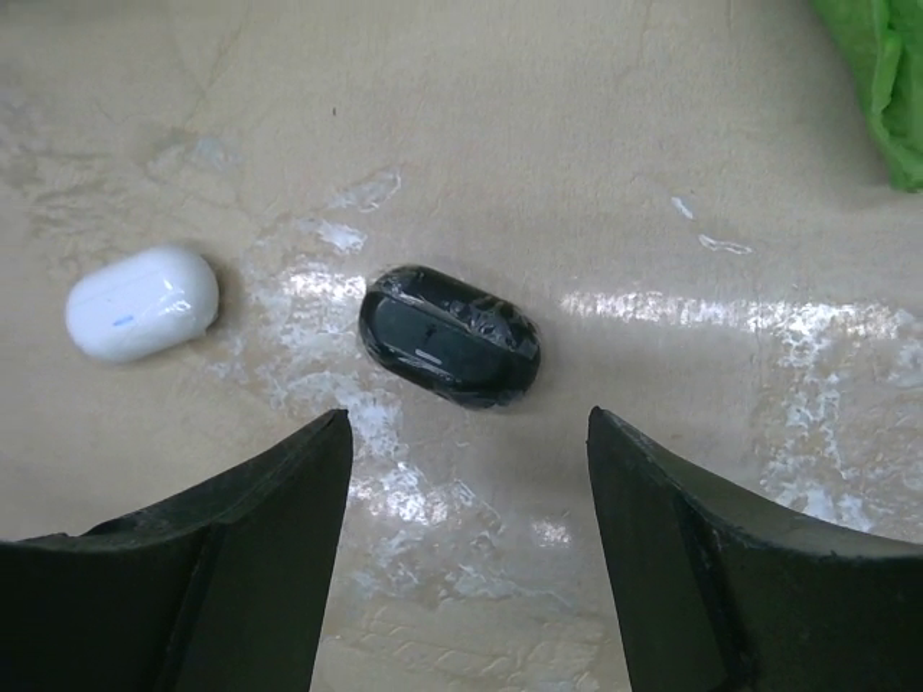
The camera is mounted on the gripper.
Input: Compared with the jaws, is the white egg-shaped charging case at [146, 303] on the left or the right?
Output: left
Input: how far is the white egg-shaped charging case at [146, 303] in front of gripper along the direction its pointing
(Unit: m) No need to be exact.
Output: approx. 0.07 metres
